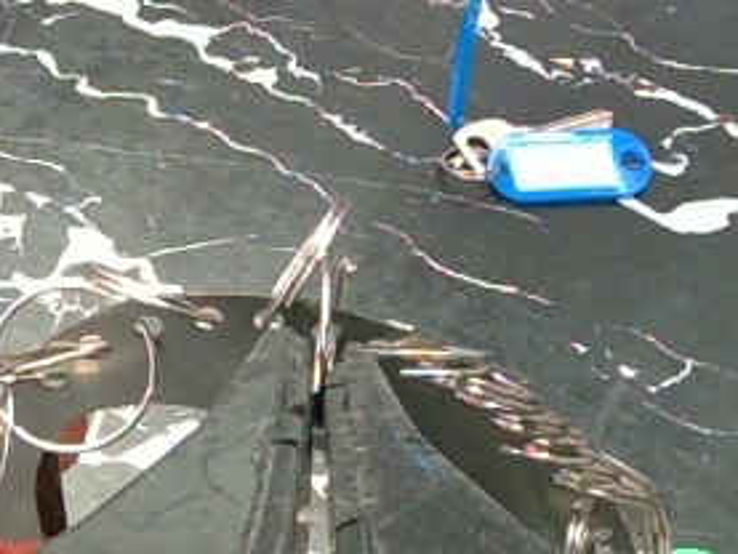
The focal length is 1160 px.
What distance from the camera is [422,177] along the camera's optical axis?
0.336 meters

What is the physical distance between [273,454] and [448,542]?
0.079 ft

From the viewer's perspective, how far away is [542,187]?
331 mm

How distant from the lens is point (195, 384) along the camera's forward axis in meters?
0.152

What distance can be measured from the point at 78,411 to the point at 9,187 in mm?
185

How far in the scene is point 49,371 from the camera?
15.1cm

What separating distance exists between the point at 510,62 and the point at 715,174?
0.244 ft

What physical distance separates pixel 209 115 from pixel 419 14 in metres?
0.087

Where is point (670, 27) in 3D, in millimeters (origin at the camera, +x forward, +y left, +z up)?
(393, -103, 85)

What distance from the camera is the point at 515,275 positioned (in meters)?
0.314

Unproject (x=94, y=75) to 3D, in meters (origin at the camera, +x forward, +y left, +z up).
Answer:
(0.353, 0.085, 0.062)

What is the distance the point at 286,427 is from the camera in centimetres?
11.0

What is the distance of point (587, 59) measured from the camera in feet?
1.238

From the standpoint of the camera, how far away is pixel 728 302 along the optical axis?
0.314 m

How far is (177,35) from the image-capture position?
369 millimetres

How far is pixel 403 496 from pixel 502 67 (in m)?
0.295

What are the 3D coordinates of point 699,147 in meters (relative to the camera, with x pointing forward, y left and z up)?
(0.354, -0.101, 0.040)
